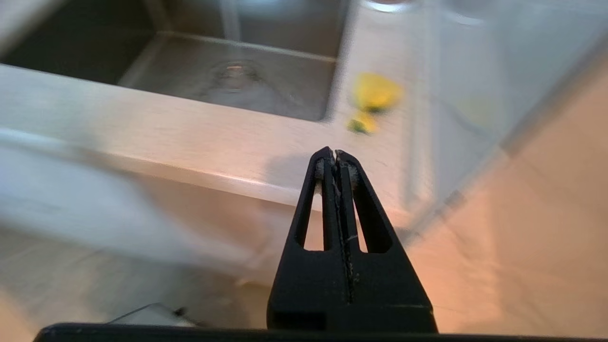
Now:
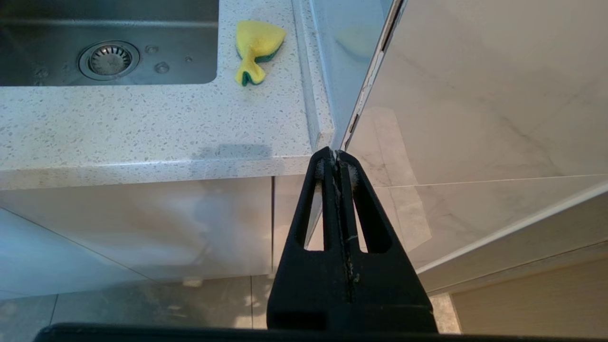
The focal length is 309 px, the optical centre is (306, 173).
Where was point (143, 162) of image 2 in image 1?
[256, 181]
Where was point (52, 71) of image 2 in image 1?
[192, 77]
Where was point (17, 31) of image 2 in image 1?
[176, 41]
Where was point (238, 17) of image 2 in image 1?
[360, 68]
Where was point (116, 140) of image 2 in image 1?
[239, 157]
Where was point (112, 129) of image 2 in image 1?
[238, 147]
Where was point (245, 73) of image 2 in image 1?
[357, 121]
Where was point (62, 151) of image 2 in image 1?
[199, 157]
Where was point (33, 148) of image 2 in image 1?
[180, 150]
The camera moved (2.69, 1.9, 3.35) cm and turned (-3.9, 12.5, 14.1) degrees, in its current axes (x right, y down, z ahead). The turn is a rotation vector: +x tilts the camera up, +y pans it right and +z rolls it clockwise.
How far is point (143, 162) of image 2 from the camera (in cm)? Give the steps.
In image 1: (256, 181)
Lens distortion: small
With the camera's turn undone = (256, 181) rotated by (3.9, -12.5, -14.1) degrees = (185, 181)
Shift in x = 185 - 143 = 42 px
Pixels from centre = 185 - 306 = -121 px
Depth = (focal length × move right - pixels from centre × move ahead) / shift = (309 × 2.69 - (-121) × 3.35) / 42 = (831.21 - (-405.35)) / 42 = 1236.56 / 42 = 29.4 cm
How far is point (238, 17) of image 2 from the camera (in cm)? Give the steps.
In image 1: (360, 68)
Lens distortion: small
With the camera's turn undone = (360, 68) rotated by (3.9, -12.5, -14.1) degrees = (263, 43)
Shift in y = 43 - 17 = 26 px
Pixels from centre = 43 - 173 = -130 px
Depth = (focal length × move down - pixels from centre × move ahead) / shift = (309 × 1.9 - (-130) × 3.35) / 26 = (587.1 - (-435.5)) / 26 = 1022.6 / 26 = 39.3 cm
